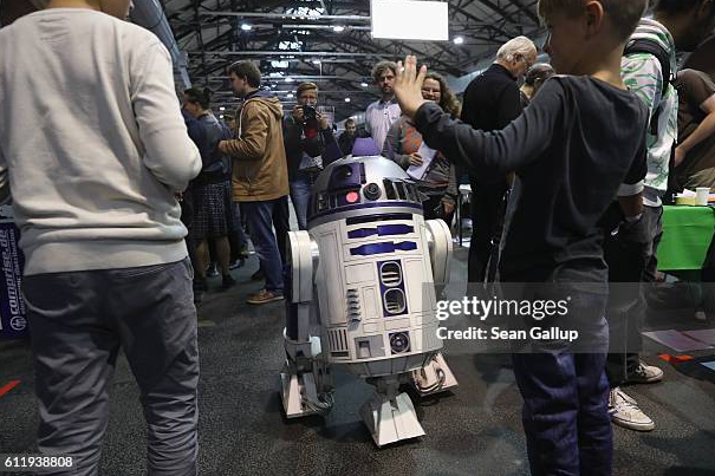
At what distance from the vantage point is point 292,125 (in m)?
3.45

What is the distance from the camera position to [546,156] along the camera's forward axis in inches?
34.1

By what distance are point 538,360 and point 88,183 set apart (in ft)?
3.13

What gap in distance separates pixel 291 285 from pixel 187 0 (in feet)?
32.4

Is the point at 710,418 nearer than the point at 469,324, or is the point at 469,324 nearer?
the point at 469,324

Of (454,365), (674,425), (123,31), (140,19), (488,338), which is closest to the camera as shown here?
(123,31)

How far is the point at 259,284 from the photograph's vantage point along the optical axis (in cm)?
374

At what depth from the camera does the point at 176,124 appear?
2.94 ft

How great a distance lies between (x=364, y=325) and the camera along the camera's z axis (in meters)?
1.36

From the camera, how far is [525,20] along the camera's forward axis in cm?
1055

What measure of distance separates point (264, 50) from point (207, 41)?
1.66 m

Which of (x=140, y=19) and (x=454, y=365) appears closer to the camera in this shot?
(x=454, y=365)

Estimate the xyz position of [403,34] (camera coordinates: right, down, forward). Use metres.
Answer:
(0.69, -3.03, 6.72)

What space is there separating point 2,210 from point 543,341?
306cm

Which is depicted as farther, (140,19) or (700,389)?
(140,19)

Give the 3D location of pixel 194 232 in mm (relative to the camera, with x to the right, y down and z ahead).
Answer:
(-1206, -43, 3334)

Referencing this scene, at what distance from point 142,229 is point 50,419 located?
0.43 meters

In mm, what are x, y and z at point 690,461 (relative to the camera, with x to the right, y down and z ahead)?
(1097, 736, 1488)

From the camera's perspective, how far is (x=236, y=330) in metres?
2.77

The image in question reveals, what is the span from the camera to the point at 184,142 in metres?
0.91

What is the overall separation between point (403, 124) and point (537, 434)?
1917mm

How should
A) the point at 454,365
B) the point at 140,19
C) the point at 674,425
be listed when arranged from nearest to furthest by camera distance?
the point at 674,425 < the point at 454,365 < the point at 140,19

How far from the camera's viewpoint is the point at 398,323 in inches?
54.0
